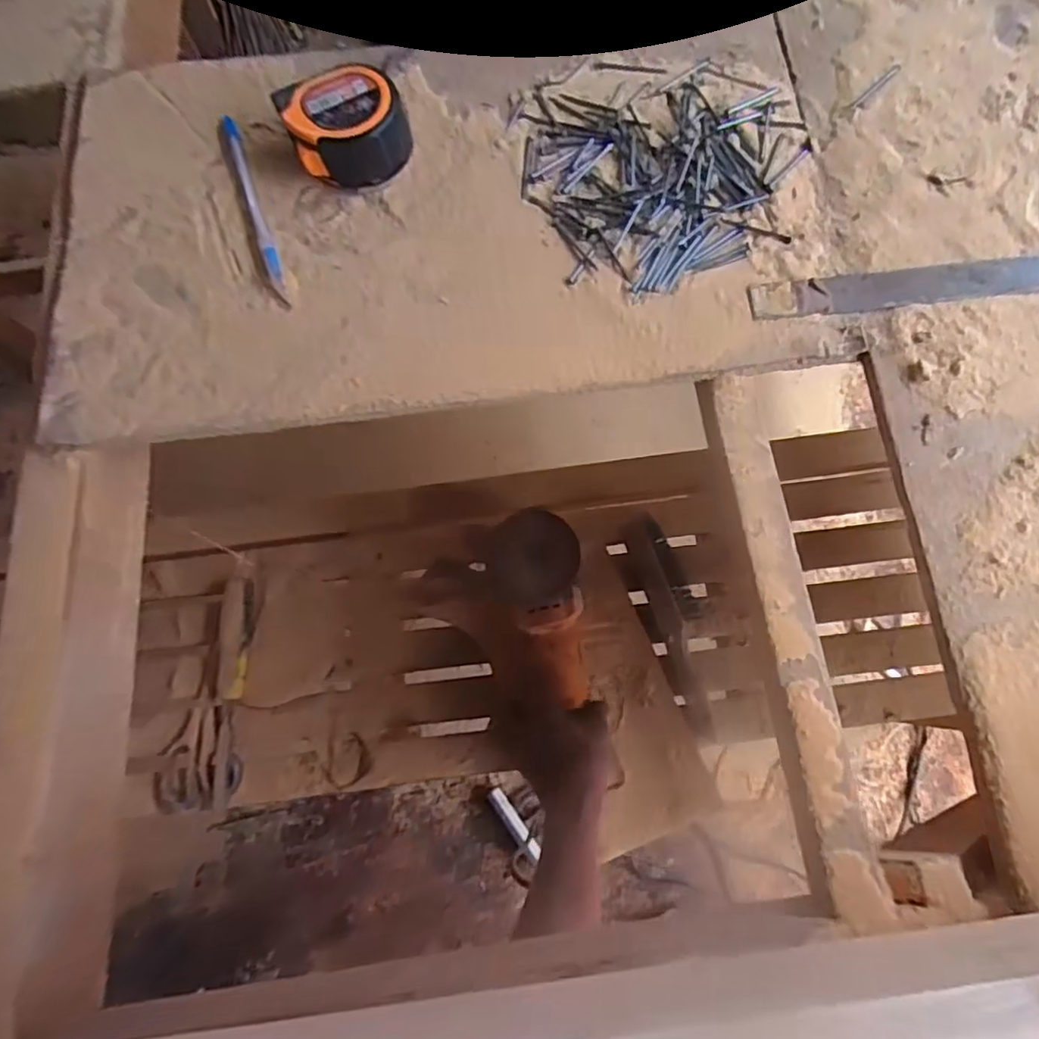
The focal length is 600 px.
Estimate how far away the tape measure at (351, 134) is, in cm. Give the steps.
Opposite edges: (325, 70), (371, 187)
Real size: about 8.5 cm
Size in the image = sqrt((371 - 325)^2 + (187 - 70)^2) = 126 px
Distance from the camera = focal length * real size / size in the image = 600 * 8.5 / 126 = 40.5 cm
